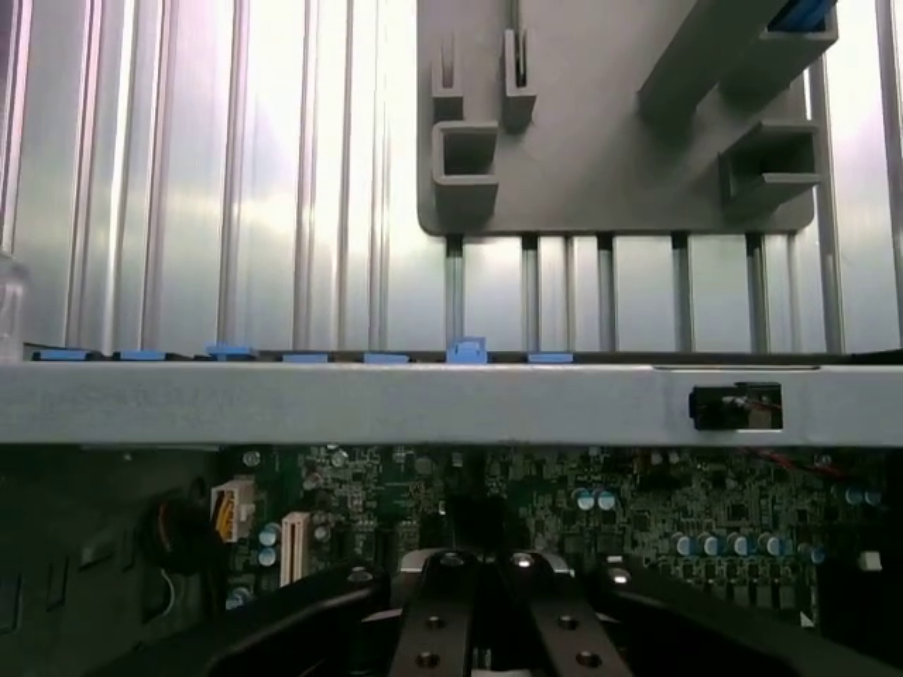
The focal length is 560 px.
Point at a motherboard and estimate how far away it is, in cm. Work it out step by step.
Position in the image: (738, 522)
Edges: (218, 530), (872, 538)
Span in the image = sqrt((872 - 218)^2 + (538 - 530)^2) = 654 px
Actual span ≈ 29.3 cm
Depth = focal length * actual span / span in the image = 560 * 29.3 / 654 = 25.1 cm
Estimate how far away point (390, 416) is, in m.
0.11
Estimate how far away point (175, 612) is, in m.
0.22
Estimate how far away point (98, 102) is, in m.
0.30
